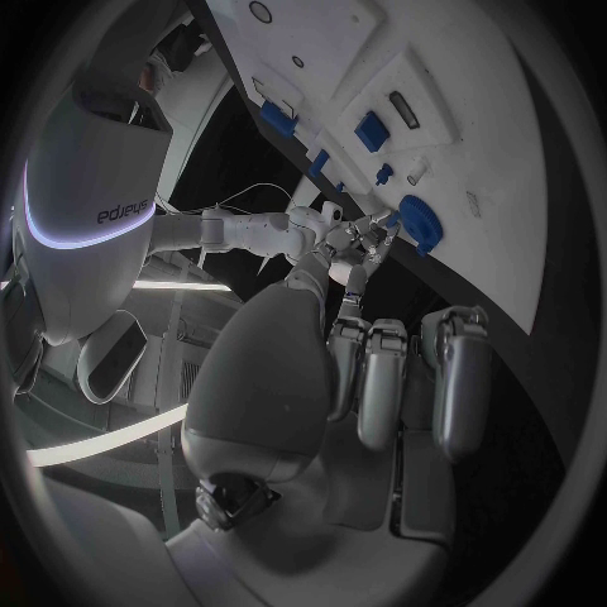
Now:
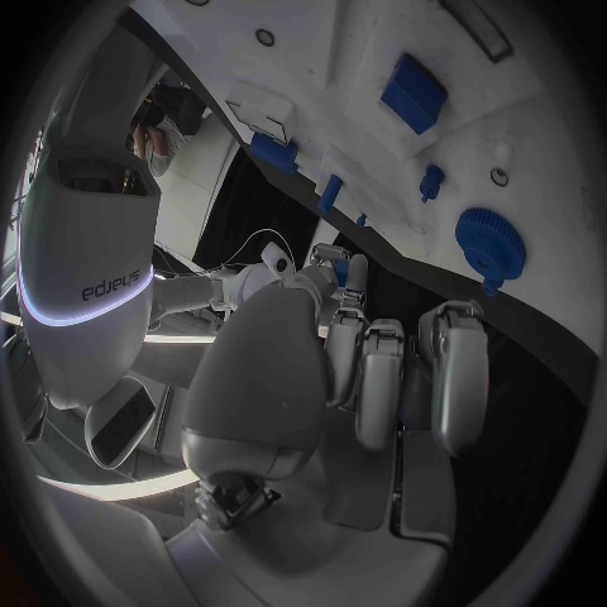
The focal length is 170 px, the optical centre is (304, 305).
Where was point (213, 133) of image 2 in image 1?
[203, 72]
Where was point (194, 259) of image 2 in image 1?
[170, 200]
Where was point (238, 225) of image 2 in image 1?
[219, 169]
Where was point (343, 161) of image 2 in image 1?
[332, 143]
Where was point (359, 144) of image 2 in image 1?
[344, 137]
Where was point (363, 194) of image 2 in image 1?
[343, 168]
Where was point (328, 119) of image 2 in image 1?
[326, 115]
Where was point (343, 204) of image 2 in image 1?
[328, 172]
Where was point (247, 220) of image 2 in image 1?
[229, 165]
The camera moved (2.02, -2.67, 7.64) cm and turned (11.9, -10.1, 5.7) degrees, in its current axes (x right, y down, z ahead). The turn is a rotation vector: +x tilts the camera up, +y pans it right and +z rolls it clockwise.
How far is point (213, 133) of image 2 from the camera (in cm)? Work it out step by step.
In image 1: (203, 72)
Lens distortion: too large to triangulate
Depth ≈ 130.2 cm
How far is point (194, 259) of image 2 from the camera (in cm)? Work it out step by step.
In image 1: (170, 200)
Lens distortion: too large to triangulate
Depth ≈ 169.7 cm
